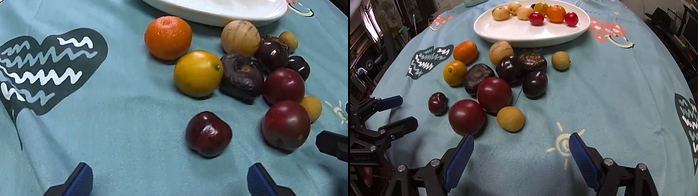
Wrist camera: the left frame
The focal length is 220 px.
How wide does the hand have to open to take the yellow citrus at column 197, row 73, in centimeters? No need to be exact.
Around 4 cm.
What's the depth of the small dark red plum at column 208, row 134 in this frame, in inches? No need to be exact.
Around 6 in.
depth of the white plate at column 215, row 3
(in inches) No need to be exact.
Around 11 in.
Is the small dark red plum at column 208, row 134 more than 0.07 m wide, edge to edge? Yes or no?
No.
